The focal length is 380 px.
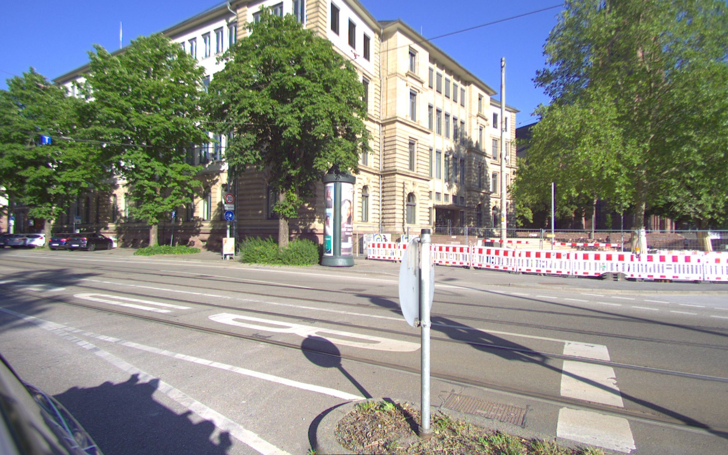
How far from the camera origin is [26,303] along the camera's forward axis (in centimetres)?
813

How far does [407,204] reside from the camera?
34.3m

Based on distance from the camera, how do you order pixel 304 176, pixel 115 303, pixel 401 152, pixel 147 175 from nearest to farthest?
pixel 115 303, pixel 304 176, pixel 147 175, pixel 401 152

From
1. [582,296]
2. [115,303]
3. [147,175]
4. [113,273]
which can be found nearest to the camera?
[115,303]

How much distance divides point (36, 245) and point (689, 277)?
47798mm

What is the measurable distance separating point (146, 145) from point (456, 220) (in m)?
30.7

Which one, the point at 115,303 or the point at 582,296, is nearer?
the point at 115,303

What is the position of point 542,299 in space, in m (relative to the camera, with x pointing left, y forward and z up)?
(-4.53, 9.31, -1.75)

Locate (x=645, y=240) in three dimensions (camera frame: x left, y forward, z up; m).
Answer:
(-21.00, 27.65, -1.00)

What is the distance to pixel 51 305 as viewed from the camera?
26.2 ft

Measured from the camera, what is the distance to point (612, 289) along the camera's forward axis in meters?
11.0

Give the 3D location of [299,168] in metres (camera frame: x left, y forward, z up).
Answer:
(2.92, 18.67, 2.77)

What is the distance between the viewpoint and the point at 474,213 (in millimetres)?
44161

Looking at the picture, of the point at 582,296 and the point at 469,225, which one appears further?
the point at 469,225

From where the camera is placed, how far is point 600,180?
29373 millimetres

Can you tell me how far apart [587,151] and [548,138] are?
8.76ft

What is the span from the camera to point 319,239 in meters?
25.6

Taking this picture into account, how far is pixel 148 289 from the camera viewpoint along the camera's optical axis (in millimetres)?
10257

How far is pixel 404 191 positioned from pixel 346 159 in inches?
643

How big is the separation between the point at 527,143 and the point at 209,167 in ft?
85.6

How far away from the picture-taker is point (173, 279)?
501 inches

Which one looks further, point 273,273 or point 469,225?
point 469,225

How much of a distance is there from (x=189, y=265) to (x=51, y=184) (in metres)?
26.4
